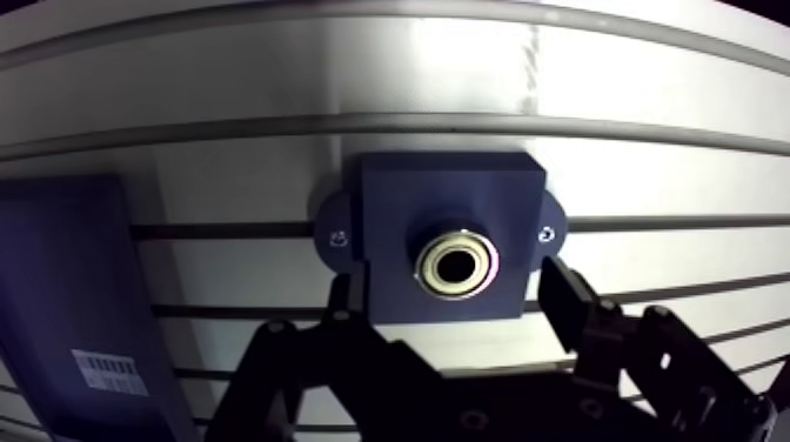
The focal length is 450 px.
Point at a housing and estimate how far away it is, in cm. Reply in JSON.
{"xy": [393, 200], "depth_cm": 17.7}
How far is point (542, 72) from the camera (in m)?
0.177
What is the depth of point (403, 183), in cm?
17.4
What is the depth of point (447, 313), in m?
0.202
